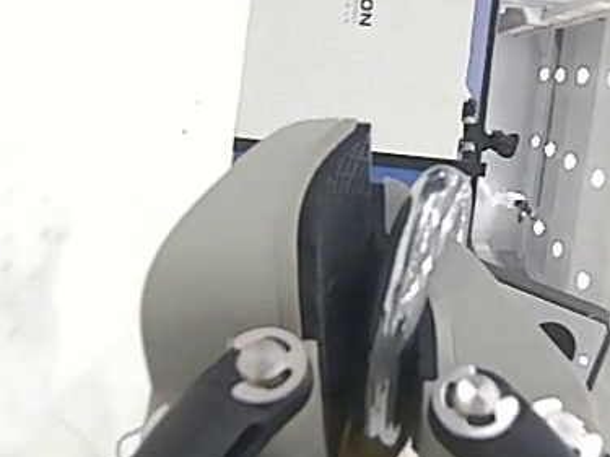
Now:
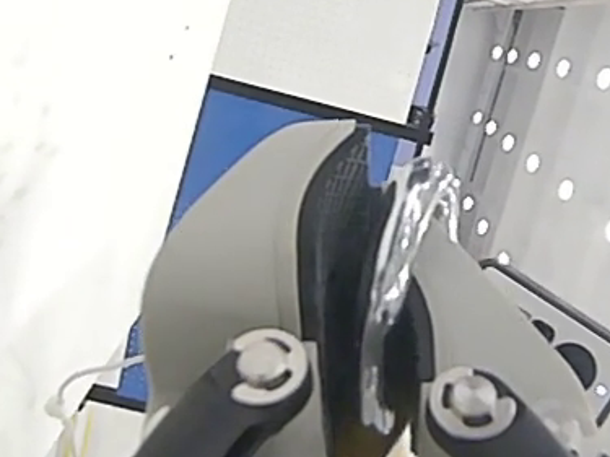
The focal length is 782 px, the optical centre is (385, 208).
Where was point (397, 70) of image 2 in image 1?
[441, 107]
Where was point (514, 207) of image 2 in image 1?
[586, 224]
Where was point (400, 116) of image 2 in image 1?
[451, 151]
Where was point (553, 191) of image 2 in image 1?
out of view
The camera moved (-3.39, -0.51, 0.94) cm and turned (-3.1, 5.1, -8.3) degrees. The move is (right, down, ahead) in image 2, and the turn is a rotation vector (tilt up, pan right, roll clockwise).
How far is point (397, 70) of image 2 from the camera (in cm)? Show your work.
In image 1: (441, 107)
Lens distortion: small
Corrected for the turn = (441, 107) rotated by (3.1, -5.1, 8.3) degrees = (389, 68)
Shift in x = 389 - 397 = -8 px, too small to triangulate
Depth by eye ≈ 300.9 cm
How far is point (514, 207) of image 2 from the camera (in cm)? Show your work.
In image 1: (586, 224)
Lens distortion: small
Corrected for the turn = (586, 224) rotated by (3.1, -5.1, 8.3) degrees = (512, 205)
Shift in x = 512 - 514 = -2 px, too small to triangulate
Depth by eye ≈ 1209.1 cm
